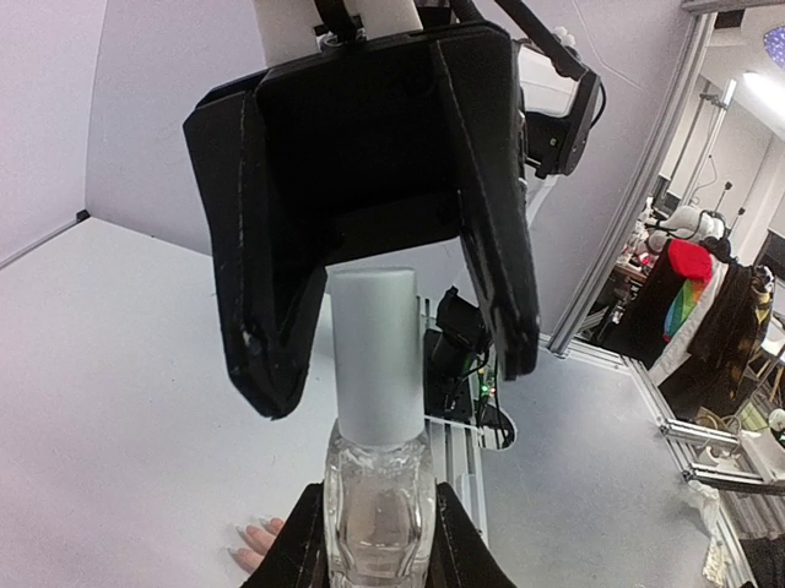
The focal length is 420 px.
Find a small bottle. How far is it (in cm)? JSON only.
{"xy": [380, 483], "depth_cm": 6.8}
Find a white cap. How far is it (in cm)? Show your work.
Position in the image: (374, 300)
Edges: (372, 270), (383, 443)
Size in the image = sqrt((383 - 372)^2 + (443 - 270)^2) = 173 px
Actual size ≈ 3.0 cm
Depth = focal length * actual size / size in the image = 420 * 3.0 / 173 = 7.3 cm
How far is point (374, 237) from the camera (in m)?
0.136
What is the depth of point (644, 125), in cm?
60.1
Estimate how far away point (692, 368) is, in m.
1.137
